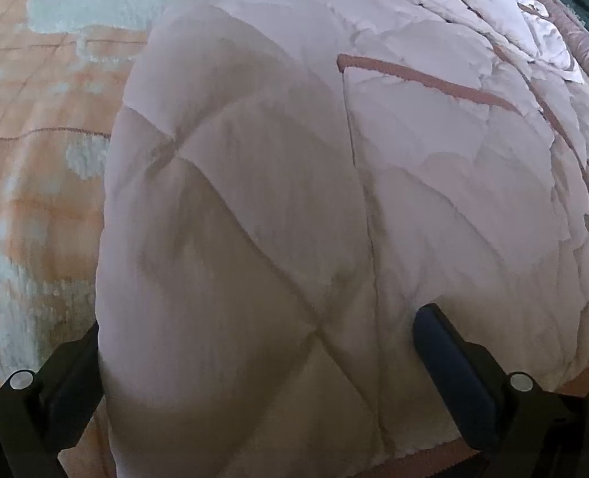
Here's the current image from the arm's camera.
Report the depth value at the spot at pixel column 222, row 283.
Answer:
around 8.8 cm
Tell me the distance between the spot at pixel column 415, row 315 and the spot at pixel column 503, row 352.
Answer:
around 4.8 cm
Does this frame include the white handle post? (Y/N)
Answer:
N
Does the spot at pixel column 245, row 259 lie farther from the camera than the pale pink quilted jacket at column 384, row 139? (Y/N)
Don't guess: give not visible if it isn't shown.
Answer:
N
